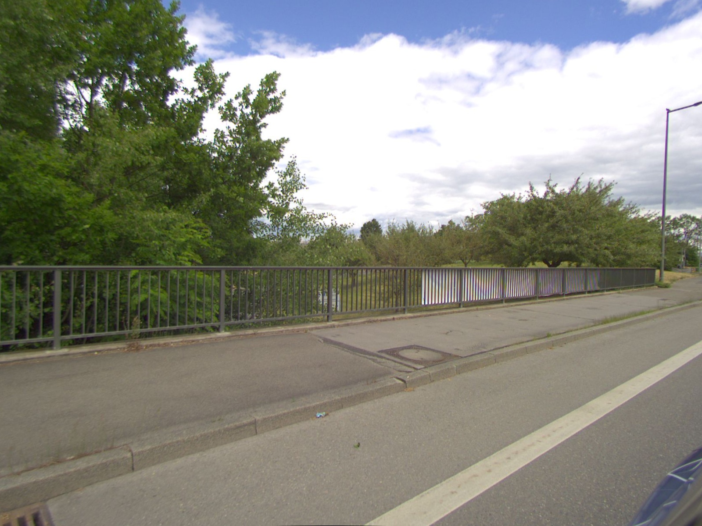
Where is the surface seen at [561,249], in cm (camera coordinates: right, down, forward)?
(1123, -71, 2383)

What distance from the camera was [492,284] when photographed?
1236 centimetres

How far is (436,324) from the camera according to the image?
28.0ft

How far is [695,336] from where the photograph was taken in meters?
9.08

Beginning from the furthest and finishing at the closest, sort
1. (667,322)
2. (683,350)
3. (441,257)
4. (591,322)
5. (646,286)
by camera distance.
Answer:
(441,257) → (646,286) → (667,322) → (591,322) → (683,350)

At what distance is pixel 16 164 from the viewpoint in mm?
5287

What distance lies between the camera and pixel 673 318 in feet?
39.3

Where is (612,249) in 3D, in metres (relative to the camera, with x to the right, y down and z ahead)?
(14.46, -0.75, 24.85)

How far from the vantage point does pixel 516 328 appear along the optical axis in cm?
863

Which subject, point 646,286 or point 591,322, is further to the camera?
point 646,286

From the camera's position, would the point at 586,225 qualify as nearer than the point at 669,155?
Yes

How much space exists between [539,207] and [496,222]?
2.68 meters

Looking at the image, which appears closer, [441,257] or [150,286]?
[150,286]

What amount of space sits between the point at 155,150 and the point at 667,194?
94.9 feet

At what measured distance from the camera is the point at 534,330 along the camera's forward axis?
8.32 meters

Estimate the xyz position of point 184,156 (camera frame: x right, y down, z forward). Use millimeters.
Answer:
(-3167, -1945, 8099)

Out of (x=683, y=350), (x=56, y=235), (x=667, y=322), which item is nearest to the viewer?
(x=56, y=235)

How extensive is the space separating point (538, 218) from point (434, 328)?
24579 mm

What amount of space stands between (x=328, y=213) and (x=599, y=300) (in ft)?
31.7

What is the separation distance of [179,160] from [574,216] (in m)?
22.6

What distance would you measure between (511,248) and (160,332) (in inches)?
905

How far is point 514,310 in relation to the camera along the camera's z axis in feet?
36.7

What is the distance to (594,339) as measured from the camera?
842 centimetres
